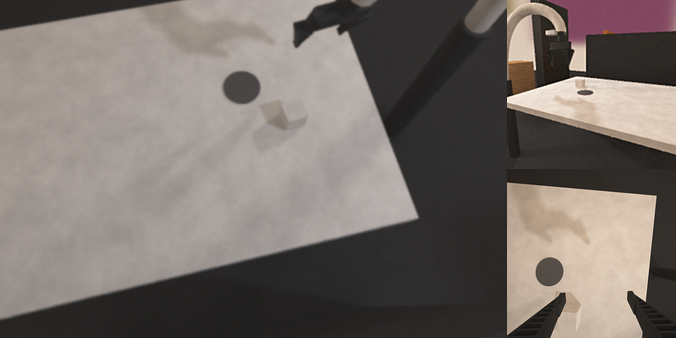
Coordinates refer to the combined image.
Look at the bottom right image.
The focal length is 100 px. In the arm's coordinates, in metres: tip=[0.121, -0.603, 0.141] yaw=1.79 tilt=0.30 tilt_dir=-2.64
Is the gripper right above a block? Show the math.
Block: at (569, 318)
Going straight down, the gripper lands at: (600, 280)
Offset right in the picture ~ -0.083 m
Offset up in the picture ~ -0.093 m
Picture right, in the arm's axes = (cos(yaw), sin(yaw)) = (cos(1.79), sin(1.79)) = (-0.217, 0.976)
Picture up, in the arm's axes = (-sin(yaw), cos(yaw)) = (-0.976, -0.217)
Move = offset right * picture right + offset up * picture up = -0.083 * (-0.217, 0.976) + (-0.093) * (-0.976, -0.217) = (0.109, -0.061) m
New position = tip + move = (0.121, -0.603) + (0.109, -0.061) = (0.230, -0.664) m
Length of the move = sqrt(0.109**2 + (-0.061)**2) = 0.125 m
Lined up (within 0.02 m)? 0.125 >= 0.02, so no
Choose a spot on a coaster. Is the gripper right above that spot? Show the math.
Coaster: at (549, 271)
Going straight down, the gripper lands at: (600, 280)
Offset right in the picture ~ -0.173 m
Offset up in the picture ~ 0.029 m
Picture right, in the arm's axes = (cos(yaw), sin(yaw)) = (cos(1.79), sin(1.79)) = (-0.217, 0.976)
Picture up, in the arm's axes = (-sin(yaw), cos(yaw)) = (-0.976, -0.217)
Move = offset right * picture right + offset up * picture up = -0.173 * (-0.217, 0.976) + 0.029 * (-0.976, -0.217) = (0.009, -0.175) m
New position = tip + move = (0.121, -0.603) + (0.009, -0.175) = (0.130, -0.778) m
Length of the move = sqrt(0.009**2 + (-0.175)**2) = 0.175 m
Lined up (within 0.02 m)? 0.175 >= 0.02, so no
